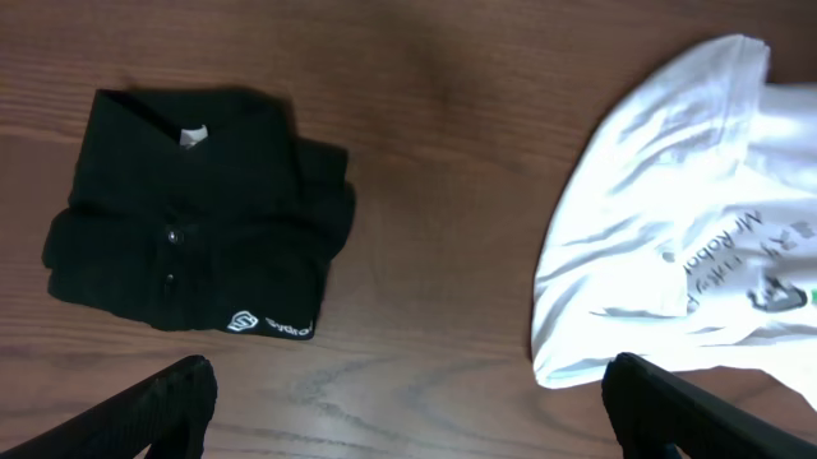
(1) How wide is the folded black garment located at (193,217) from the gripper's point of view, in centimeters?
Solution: approx. 22.8 centimeters
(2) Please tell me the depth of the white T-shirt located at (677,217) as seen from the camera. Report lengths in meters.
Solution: approx. 0.417 meters
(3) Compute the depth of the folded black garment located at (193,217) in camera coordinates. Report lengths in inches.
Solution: approx. 13.1 inches
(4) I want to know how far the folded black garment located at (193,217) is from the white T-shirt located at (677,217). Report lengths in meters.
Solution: approx. 0.453 meters
